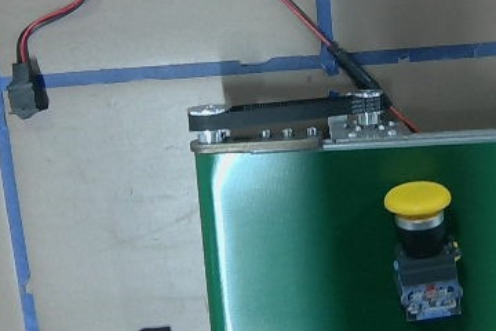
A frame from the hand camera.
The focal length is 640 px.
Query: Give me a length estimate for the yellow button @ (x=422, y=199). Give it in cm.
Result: 3.8
